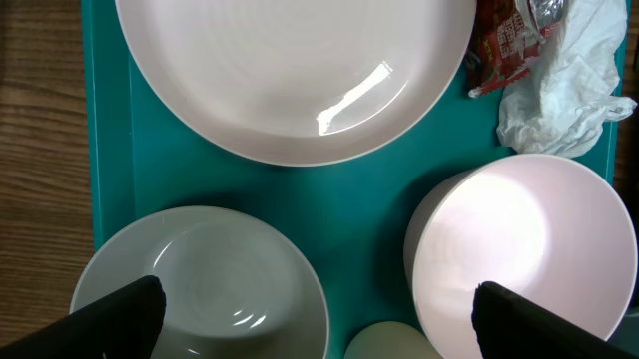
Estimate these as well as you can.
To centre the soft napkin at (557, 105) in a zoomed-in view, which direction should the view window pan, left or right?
right
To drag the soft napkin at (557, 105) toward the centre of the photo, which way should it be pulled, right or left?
left
